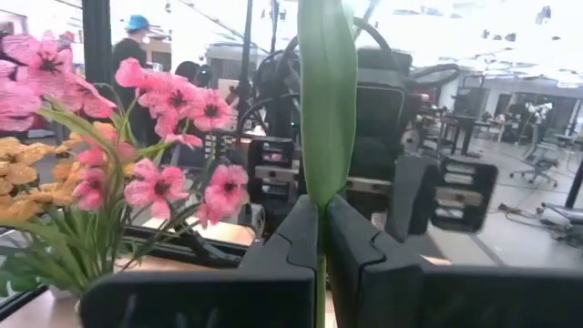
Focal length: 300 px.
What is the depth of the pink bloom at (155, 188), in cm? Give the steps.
True size: about 2.6 cm
Edges: (135, 180), (181, 198)
Size in the image = sqrt((181 - 135)^2 + (198 - 180)^2) = 49 px
Distance from the camera = focal length * true size / size in the image = 300 * 2.6 / 49 = 15.9 cm
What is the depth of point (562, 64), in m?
4.083
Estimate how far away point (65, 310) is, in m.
0.442
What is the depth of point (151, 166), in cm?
17.2
